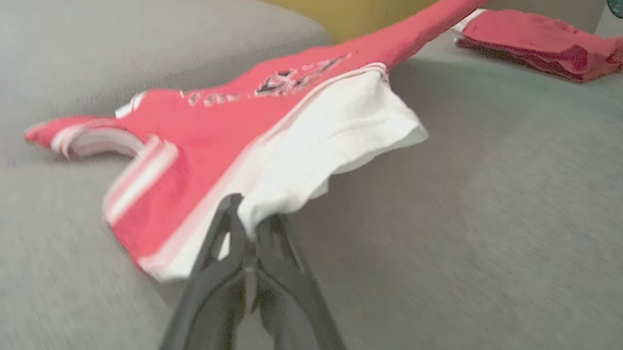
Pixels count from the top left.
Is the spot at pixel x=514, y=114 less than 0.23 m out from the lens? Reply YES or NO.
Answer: NO
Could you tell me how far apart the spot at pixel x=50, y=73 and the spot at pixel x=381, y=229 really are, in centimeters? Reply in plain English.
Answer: Going straight from the spot at pixel x=50, y=73 to the spot at pixel x=381, y=229 covers 51.3 cm.
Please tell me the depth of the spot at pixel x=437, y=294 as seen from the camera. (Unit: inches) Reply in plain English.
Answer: The spot at pixel x=437, y=294 sits 8.4 in from the camera.
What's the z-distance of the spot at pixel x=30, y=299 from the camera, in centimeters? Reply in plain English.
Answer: From where the picture was taken, the spot at pixel x=30, y=299 is about 18.5 cm away.
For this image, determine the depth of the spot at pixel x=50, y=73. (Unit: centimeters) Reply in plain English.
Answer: The spot at pixel x=50, y=73 lies at roughly 51.5 cm from the camera.
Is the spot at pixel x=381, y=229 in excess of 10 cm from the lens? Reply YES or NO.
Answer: YES
